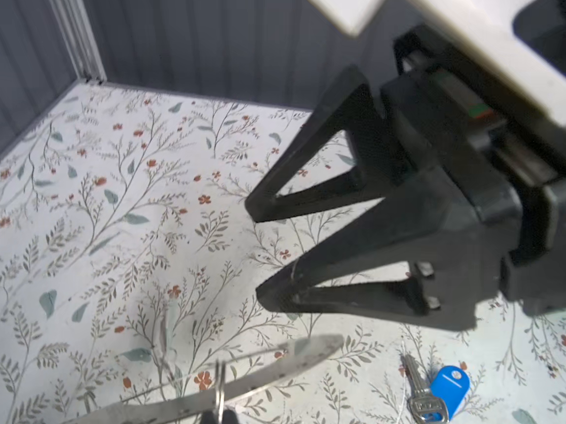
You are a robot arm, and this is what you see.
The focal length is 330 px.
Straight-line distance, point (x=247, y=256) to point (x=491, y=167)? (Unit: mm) 284 mm
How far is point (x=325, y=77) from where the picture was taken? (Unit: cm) 58.9 cm
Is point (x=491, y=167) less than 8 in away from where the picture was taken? yes
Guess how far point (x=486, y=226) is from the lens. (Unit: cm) 10.0 cm
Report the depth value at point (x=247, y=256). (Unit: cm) 36.5 cm
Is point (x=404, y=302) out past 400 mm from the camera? no
